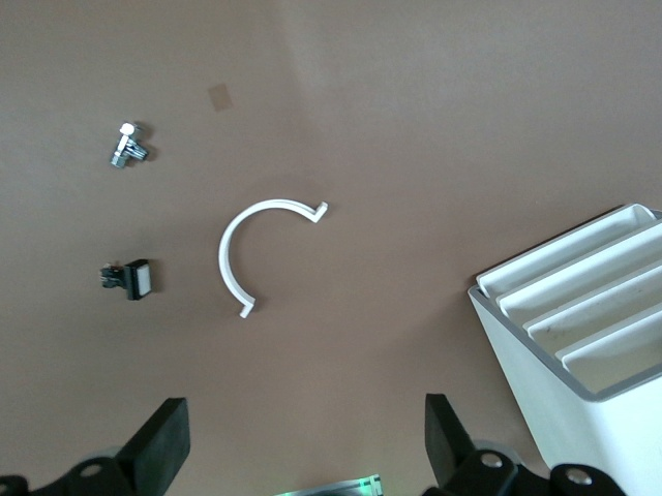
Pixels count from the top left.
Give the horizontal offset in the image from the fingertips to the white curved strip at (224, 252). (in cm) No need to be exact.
Something like 14 cm to the left.
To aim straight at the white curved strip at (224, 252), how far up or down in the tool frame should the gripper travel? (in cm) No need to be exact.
Estimate: 3 cm up.
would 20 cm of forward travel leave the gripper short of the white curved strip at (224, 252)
Yep
